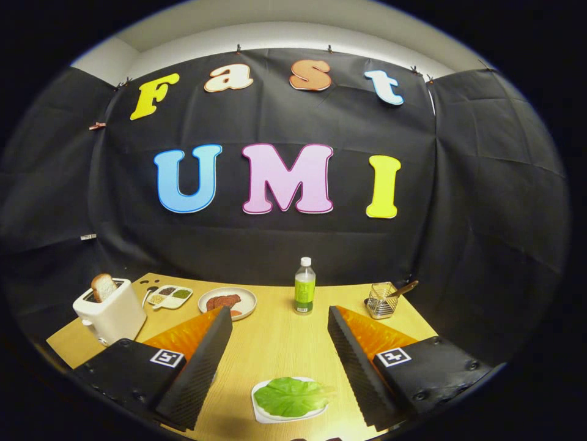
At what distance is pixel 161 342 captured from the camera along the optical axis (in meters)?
0.07

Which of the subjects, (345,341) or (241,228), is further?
(241,228)

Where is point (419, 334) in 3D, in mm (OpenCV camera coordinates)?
(346, 344, 373)

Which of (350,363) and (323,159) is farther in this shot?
(323,159)

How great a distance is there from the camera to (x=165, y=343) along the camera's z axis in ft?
0.24

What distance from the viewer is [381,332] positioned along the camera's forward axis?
9.3cm

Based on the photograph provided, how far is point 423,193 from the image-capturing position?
2.529 feet

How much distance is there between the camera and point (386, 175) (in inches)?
29.84

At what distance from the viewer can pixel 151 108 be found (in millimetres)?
705

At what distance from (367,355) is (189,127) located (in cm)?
99.5

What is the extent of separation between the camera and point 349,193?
0.77m

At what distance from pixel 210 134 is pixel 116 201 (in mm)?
667

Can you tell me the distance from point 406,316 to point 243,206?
29.10 inches

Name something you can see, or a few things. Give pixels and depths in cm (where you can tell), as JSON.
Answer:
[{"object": "small white tray", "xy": [262, 413]}, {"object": "leafy greens", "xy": [293, 395]}, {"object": "green label", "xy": [304, 294], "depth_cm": 54.1}, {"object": "white toaster", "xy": [108, 315]}, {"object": "wire basket", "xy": [381, 299]}, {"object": "round white plate", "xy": [249, 298], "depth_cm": 63.7}]

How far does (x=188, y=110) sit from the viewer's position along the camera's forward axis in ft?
2.34

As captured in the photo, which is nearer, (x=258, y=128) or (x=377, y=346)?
(x=377, y=346)

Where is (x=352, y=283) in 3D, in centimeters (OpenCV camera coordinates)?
(26.7, 32.1, 82.9)

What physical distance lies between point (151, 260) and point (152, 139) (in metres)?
0.70
